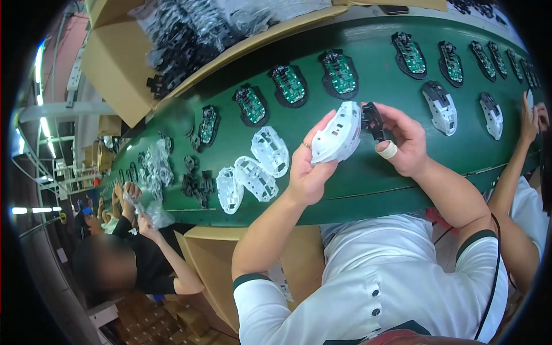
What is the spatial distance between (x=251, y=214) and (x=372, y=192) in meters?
0.302

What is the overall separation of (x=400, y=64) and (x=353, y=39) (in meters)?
0.118

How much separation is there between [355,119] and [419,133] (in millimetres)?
102

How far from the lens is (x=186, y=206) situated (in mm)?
569

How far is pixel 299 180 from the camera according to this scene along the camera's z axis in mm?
247

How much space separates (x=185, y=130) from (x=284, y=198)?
443 millimetres

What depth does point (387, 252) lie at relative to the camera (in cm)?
27.3

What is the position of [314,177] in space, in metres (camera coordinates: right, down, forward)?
(0.043, 0.008, 0.236)

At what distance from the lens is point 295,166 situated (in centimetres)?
25.7

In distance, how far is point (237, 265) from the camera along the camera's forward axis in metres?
0.315

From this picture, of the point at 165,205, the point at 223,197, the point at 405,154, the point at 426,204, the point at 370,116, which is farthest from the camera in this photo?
the point at 165,205

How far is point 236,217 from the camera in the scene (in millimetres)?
461

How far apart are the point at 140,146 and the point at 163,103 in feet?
1.127

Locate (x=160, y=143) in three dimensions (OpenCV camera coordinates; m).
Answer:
(-0.463, -0.104, 0.548)

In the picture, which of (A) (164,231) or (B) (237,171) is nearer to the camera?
(B) (237,171)

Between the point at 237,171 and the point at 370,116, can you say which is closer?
the point at 370,116

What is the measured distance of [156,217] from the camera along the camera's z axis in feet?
1.467

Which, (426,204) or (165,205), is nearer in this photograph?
(426,204)

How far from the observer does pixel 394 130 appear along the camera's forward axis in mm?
255

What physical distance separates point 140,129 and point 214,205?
0.587 metres

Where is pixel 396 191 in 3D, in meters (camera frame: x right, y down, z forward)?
(0.235, 0.042, 0.312)

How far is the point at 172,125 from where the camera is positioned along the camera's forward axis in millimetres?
518

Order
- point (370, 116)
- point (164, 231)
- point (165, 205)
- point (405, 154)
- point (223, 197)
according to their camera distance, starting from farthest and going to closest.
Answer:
point (164, 231) → point (165, 205) → point (223, 197) → point (370, 116) → point (405, 154)
